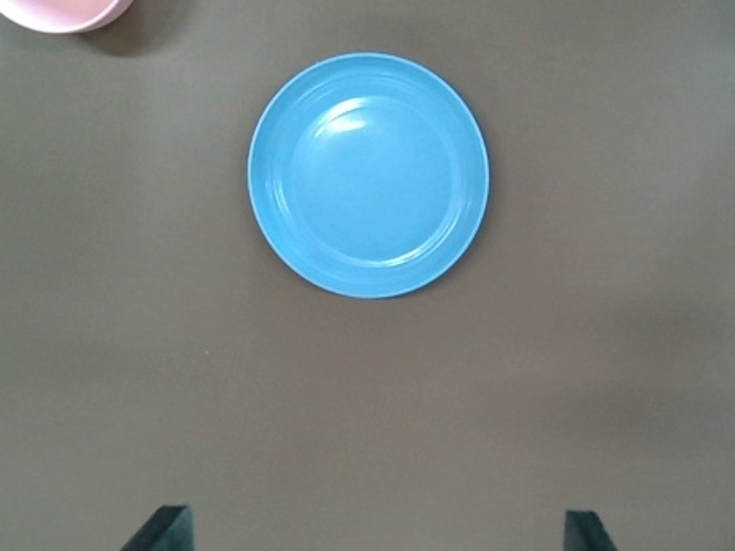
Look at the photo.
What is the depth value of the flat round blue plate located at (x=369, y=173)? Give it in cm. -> 53.9 cm.
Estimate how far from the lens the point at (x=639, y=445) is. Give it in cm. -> 55.4 cm.
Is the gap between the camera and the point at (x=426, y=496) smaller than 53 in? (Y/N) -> Y.
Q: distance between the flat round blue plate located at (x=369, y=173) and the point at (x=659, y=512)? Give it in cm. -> 41.3 cm.
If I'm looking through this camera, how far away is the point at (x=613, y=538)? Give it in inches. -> 22.5 in.
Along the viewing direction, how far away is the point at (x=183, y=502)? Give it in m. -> 0.619 m.
